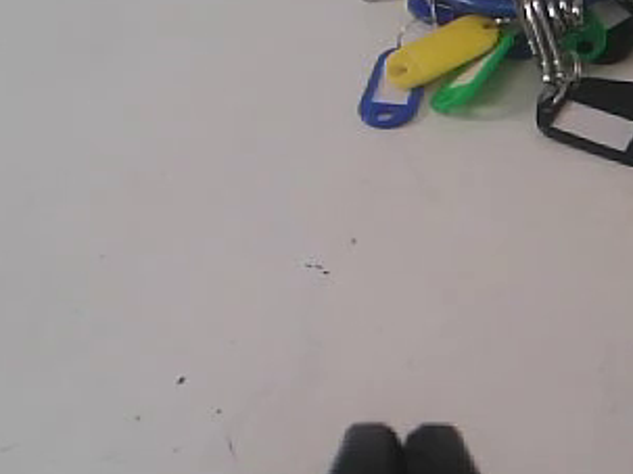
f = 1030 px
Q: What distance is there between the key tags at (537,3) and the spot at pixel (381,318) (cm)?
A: 15 cm.
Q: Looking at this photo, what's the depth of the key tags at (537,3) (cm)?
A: 38 cm.
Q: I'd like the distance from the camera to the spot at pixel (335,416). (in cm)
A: 29 cm.
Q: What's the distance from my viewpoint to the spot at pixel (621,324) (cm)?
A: 30 cm.
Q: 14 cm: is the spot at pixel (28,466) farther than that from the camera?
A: Yep.
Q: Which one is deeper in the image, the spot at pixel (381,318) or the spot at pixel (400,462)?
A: The spot at pixel (381,318).
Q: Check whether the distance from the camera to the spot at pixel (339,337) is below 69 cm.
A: Yep.
